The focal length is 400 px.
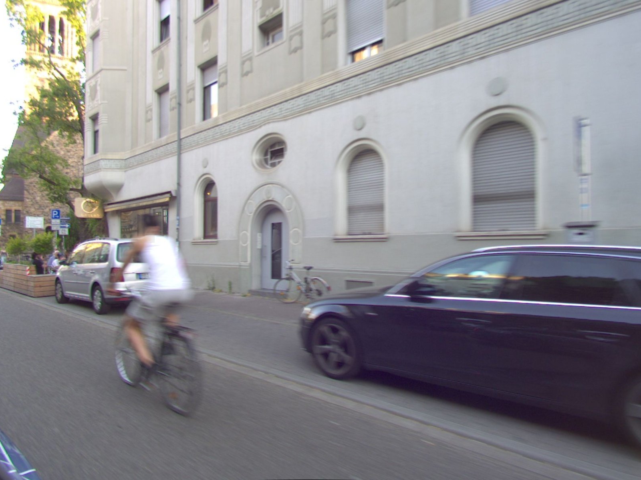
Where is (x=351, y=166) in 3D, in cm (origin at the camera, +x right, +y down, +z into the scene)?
(73, -168, 942)

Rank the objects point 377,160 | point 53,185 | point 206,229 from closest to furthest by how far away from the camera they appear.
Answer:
point 377,160
point 206,229
point 53,185

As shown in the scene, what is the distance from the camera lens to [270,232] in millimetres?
11306

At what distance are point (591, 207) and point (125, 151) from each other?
16.9 metres

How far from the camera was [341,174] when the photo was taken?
9.38 meters

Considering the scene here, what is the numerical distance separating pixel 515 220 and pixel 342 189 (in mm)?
3790

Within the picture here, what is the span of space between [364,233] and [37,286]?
983cm

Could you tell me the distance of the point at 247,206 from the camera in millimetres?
11465

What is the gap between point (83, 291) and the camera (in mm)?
8995

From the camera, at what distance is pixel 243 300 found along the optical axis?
10.8m

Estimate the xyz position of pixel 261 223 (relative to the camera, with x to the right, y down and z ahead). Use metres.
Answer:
(-1.71, -0.48, 11.44)

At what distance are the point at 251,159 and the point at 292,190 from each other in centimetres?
198

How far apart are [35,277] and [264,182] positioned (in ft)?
24.5

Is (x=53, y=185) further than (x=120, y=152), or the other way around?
(x=53, y=185)

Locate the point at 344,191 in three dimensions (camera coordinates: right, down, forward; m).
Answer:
(0.55, -1.10, 9.36)

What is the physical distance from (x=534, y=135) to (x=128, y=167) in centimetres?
1548

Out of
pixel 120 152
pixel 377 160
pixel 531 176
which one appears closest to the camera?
pixel 531 176

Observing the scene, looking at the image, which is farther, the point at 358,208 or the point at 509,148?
the point at 358,208

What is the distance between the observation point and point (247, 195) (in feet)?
37.7

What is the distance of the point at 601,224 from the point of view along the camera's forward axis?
18.1 feet

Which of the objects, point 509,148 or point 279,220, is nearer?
point 509,148

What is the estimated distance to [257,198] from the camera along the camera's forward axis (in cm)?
1117

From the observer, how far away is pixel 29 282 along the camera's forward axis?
11.8 m
